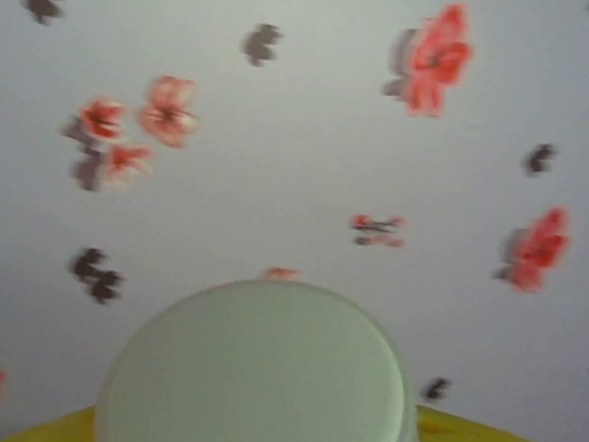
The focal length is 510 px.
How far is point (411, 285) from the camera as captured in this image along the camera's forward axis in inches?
25.20

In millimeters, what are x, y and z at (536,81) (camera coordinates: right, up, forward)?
(274, 158, 594)

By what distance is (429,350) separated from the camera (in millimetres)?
678

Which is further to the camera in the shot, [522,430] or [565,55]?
[522,430]

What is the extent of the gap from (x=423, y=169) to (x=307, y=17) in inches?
8.42

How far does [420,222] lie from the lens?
61.6 centimetres

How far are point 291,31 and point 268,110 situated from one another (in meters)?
0.081

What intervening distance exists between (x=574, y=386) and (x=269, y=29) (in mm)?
663

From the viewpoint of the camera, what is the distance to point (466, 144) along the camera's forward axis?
0.598 metres

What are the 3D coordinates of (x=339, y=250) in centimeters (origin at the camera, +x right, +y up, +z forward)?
(5.3, -3.5, 60.3)

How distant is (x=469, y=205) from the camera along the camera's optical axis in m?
0.624

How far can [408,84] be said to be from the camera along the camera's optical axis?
0.560 m

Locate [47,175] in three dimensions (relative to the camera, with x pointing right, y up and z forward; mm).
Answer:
(-249, 46, 497)

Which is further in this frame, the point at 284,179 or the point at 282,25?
the point at 284,179

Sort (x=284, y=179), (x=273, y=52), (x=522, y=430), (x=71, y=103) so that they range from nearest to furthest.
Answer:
(x=71, y=103), (x=273, y=52), (x=284, y=179), (x=522, y=430)

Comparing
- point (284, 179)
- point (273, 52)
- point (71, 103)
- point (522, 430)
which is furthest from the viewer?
point (522, 430)

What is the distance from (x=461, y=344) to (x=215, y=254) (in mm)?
356

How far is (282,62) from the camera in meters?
0.522

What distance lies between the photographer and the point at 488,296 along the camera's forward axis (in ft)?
2.206

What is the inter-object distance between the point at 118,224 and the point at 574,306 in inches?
23.90

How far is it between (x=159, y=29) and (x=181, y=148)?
0.381 feet

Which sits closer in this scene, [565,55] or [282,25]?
[282,25]

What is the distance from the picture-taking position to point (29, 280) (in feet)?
1.716
